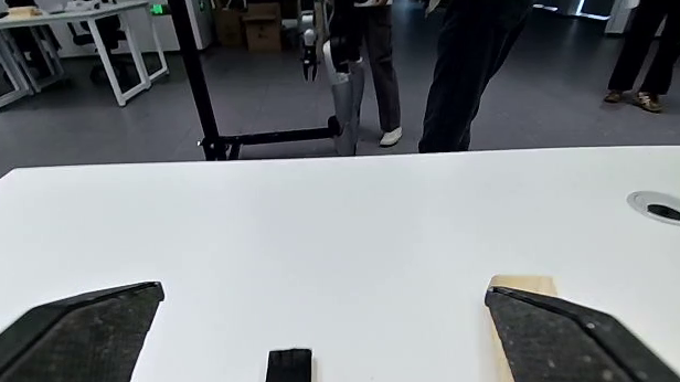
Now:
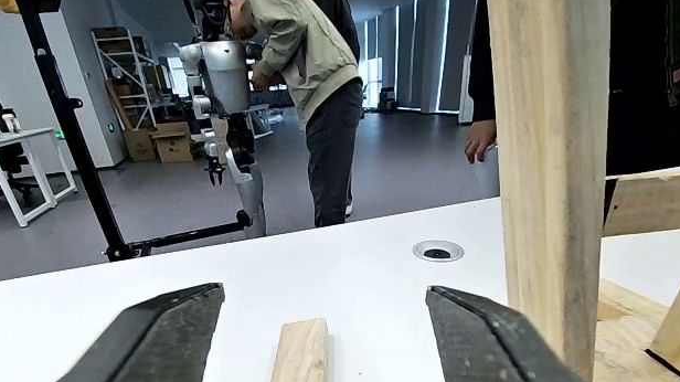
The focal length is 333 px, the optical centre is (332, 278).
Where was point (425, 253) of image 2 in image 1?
[649, 208]
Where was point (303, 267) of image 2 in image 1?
[480, 201]
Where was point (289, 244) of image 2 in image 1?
[454, 168]
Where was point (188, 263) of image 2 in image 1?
[338, 175]
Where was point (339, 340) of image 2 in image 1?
hidden
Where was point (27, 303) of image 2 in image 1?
[180, 194]
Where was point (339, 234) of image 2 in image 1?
[517, 163]
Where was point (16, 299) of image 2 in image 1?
[167, 188]
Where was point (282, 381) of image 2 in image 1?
hidden
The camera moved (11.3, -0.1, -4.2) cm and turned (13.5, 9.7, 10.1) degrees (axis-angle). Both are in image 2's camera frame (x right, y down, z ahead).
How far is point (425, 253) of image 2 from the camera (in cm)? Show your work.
Match in image 1: (649, 208)
Lens distortion: small
Corrected for the turn = (649, 208) rotated by (-13.5, -9.7, -10.1) degrees = (540, 250)
Disparity in x = 540 − 425 = 115 px
Pixels from centre = 540 − 332 = 208 px
Depth = (focal length × move right − pixels from centre × move ahead) ÷ disparity = (333 × 11.3 − 208 × (-4.2)) ÷ 115 = (3762.9 − (-873.6)) ÷ 115 = 4636.5 ÷ 115 = 40.3 cm
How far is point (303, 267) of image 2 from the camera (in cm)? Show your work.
Match in image 1: (480, 201)
Lens distortion: small
Corrected for the turn = (480, 201) rotated by (-13.5, -9.7, -10.1) degrees = (406, 265)
Disparity in x = 406 − 303 = 103 px
Pixels from centre = 406 − 332 = 74 px
Depth = (focal length × move right − pixels from centre × move ahead) ÷ disparity = (333 × 11.3 − 74 × (-4.2)) ÷ 103 = (3762.9 − (-310.8)) ÷ 103 = 4073.7 ÷ 103 = 39.6 cm
